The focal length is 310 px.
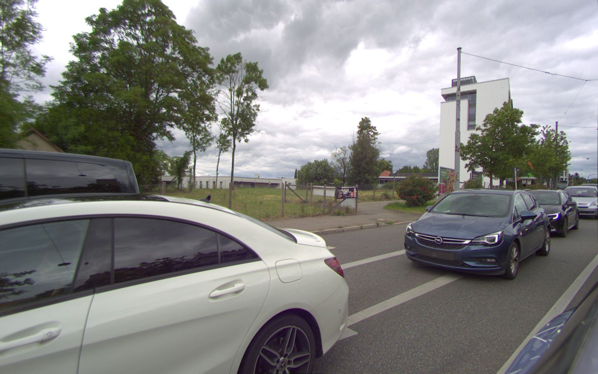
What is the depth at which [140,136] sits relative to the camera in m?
24.5

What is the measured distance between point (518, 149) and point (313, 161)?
34.9 meters

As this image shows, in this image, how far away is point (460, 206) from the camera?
711 cm

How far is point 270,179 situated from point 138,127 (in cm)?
4206

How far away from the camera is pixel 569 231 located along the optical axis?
9.48 meters

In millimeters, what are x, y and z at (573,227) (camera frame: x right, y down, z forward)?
(10071, 1551, 11172)

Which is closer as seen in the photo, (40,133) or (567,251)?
(567,251)

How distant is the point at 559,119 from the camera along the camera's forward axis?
153 ft

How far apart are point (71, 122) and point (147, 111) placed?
725cm

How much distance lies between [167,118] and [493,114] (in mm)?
29440

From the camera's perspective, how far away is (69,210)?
60.2 inches

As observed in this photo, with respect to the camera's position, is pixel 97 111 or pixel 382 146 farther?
pixel 382 146

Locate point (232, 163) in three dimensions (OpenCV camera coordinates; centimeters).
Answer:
(-670, -202, 3310)

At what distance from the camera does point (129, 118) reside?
23232mm

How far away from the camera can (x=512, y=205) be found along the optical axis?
5.55m

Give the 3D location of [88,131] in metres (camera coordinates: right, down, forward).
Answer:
(-13.73, -3.34, 20.57)

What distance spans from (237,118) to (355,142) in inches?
1285

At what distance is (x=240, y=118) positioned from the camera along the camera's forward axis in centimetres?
3391

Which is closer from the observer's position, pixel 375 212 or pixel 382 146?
pixel 375 212

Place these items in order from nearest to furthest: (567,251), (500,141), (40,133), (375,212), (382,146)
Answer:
1. (567,251)
2. (375,212)
3. (40,133)
4. (500,141)
5. (382,146)

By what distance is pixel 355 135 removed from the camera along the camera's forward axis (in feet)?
201

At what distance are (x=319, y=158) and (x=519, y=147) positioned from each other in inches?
1357

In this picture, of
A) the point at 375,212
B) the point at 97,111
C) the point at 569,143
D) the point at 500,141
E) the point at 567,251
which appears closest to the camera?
the point at 567,251
